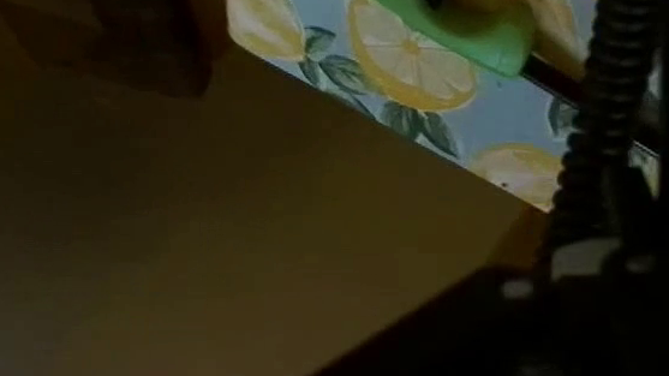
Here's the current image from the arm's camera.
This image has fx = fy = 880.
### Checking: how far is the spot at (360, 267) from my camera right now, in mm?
1272 mm, roughly.

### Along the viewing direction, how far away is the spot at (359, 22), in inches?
I'd estimate 18.3 in.

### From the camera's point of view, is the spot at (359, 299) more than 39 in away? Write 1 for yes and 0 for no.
1

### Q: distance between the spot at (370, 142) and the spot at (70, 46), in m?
About 0.462 m.

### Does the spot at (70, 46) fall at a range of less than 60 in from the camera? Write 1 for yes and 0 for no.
1

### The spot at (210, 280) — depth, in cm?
Somewhere near 128.0 cm.

